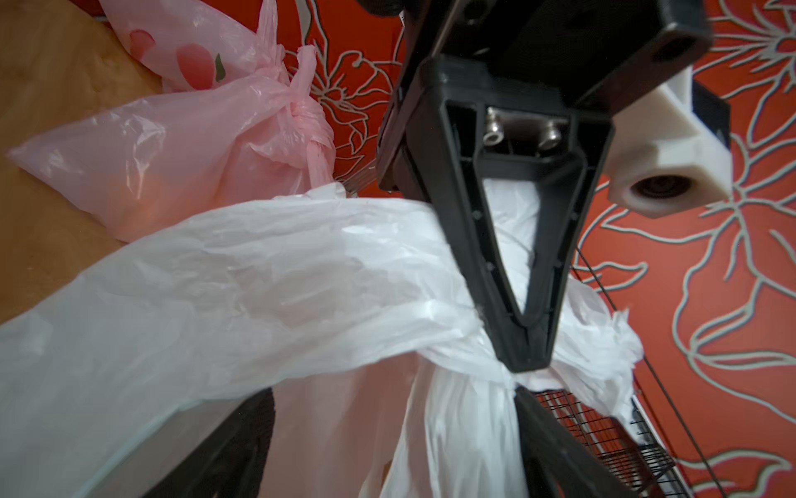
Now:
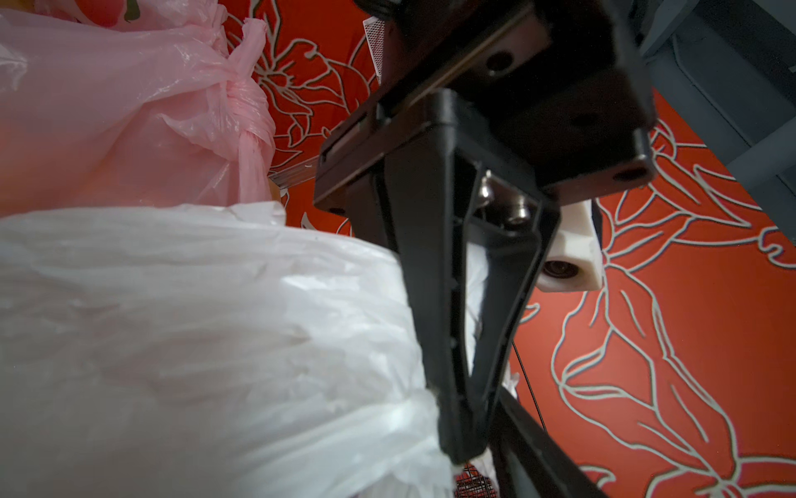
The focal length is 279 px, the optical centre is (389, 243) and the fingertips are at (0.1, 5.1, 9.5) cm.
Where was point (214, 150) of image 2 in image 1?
[289, 163]
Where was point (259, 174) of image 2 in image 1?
[325, 174]
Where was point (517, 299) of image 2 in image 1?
[567, 220]
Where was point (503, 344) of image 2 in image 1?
[558, 266]
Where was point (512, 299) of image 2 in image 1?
[561, 221]
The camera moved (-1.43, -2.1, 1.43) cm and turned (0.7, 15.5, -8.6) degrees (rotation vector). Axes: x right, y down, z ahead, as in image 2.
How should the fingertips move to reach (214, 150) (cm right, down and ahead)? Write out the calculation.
Match in image 1: (289, 163)
Lens distortion: small
With the camera's turn undone = (289, 163) rotated by (-0.7, -15.5, 8.6) degrees = (209, 133)
Disparity in y = 133 - 150 = -17 px
Pixels from centre = 133 - 243 = -110 px
Depth = (focal length * move down - pixels from centre * move ahead) / disparity = (279 * (-2.1) - (-110) * 1.43) / (-17) = (-585.9 - (-157.3)) / (-17) = -428.6 / (-17) = 25.2 cm
Right of the camera ≈ -15.8 cm
Down from the camera ≈ -7.8 cm
From the fingertips = (right, down, depth) - fingertips = (-15.8, -7.8, 25.2) - (0.1, 5.1, 9.5) = (-15.9, -12.9, 15.7) cm
Between the fingers? no
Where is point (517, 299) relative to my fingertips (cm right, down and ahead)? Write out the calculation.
Match in image 1: (567, 220)
Lens distortion: small, but non-square pixels can throw off triangulation
Depth ≈ 10.2 cm
Right of the camera = (x - centre x) * depth / focal length = (517 - 389) * 10.2 / 279 = 4.7 cm
Down from the camera = (y - centre y) * depth / focal length = (299 - 243) * 10.2 / 279 = 2.0 cm
From the fingertips = (right, down, depth) - fingertips = (4.7, 2.0, 10.2) - (0.1, 5.1, 9.5) = (4.6, -3.1, 0.7) cm
Between the fingers? no
